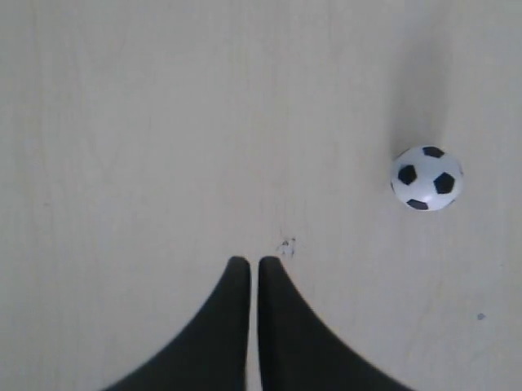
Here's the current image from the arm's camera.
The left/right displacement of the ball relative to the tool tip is 8 cm right.
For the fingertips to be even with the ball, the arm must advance 8 cm.
